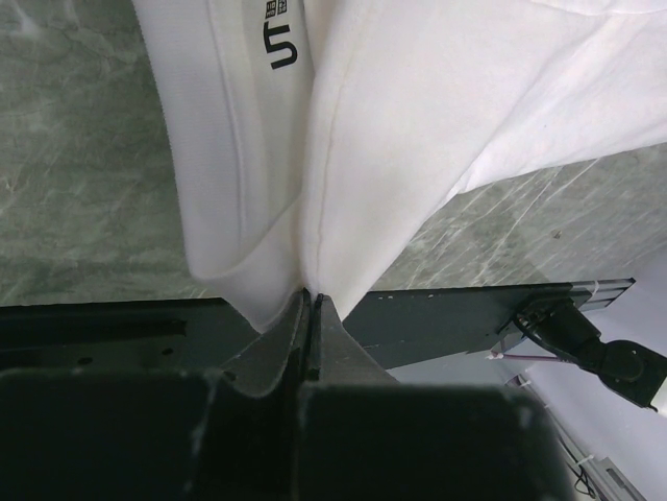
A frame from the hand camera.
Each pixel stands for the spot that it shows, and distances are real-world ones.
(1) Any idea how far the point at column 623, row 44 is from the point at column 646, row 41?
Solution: Around 0.8in.
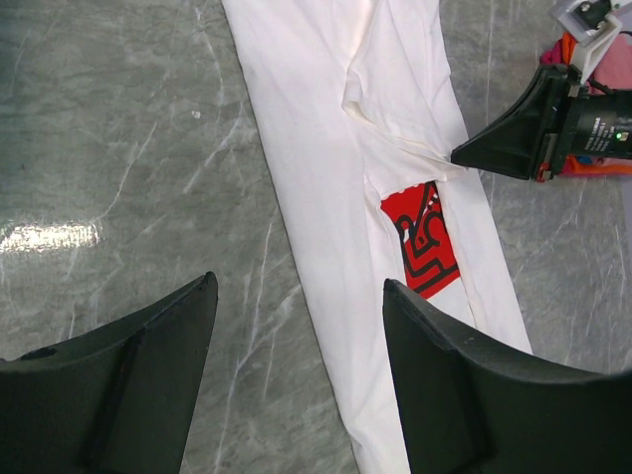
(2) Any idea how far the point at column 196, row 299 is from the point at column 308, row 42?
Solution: Around 12.8in.
